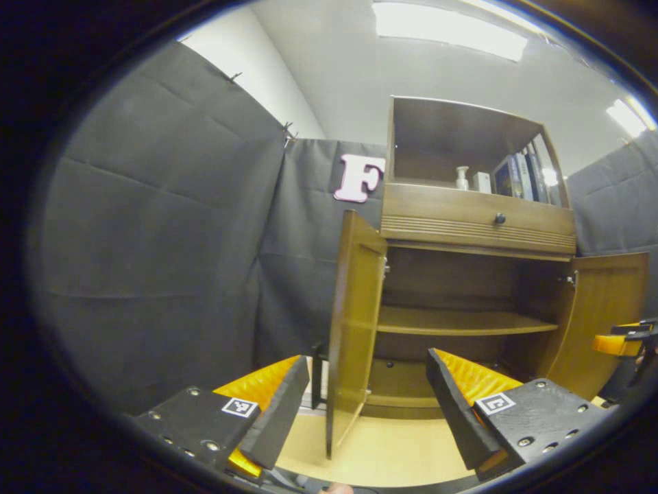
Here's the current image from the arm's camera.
[request] Can you tell how far the wooden shoe cabinet near (478, 221) is from the camera?
[reply] about 0.448 m
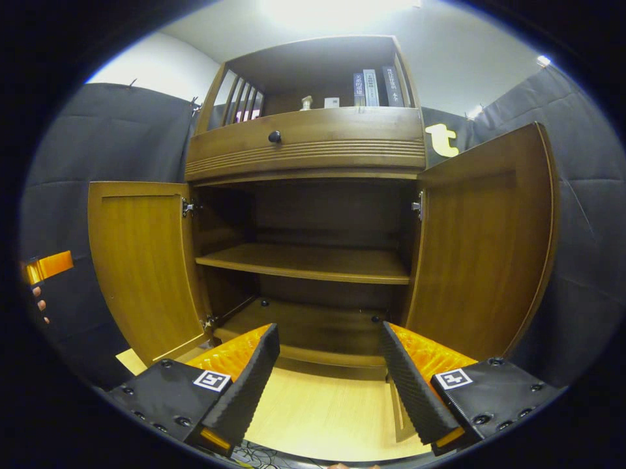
[request] Can you tell how far the cabinet near (308, 146) is from the camera?
[reply] about 0.370 m
